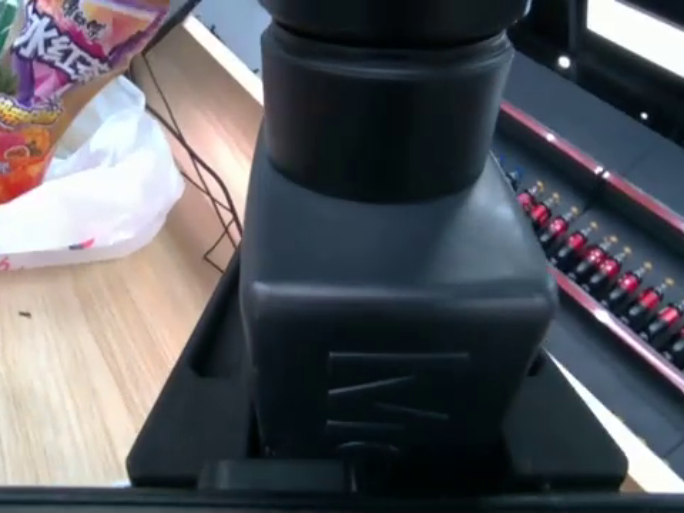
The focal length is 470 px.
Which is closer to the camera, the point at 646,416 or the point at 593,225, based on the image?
the point at 646,416

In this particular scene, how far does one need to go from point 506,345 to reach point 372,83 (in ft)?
0.115

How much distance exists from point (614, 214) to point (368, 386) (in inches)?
88.38

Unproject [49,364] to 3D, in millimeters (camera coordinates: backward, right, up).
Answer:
(-240, -153, -56)

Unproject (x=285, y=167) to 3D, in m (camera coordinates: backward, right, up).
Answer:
(-0.066, -0.008, 0.012)

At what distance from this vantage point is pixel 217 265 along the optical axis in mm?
491

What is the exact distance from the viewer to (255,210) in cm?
6.3

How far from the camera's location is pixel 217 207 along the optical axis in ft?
1.959

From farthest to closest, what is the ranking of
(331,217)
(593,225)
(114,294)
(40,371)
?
(593,225), (114,294), (40,371), (331,217)

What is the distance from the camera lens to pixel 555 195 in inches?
82.44

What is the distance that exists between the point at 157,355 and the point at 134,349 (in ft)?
0.058

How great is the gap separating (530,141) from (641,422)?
47.42 inches

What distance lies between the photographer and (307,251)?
0.057m

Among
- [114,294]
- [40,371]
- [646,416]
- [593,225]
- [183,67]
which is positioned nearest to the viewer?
[40,371]

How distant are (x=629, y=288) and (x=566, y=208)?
0.399m

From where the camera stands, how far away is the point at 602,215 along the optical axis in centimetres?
201.8

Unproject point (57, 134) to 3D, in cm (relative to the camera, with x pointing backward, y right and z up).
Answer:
(-28.7, -17.7, 7.6)

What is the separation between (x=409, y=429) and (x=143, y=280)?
342mm

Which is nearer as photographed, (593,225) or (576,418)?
(576,418)

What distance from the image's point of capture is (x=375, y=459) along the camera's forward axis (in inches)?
2.89

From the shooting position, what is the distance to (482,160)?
0.224ft

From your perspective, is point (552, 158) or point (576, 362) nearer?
point (576, 362)

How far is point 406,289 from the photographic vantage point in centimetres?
5.5
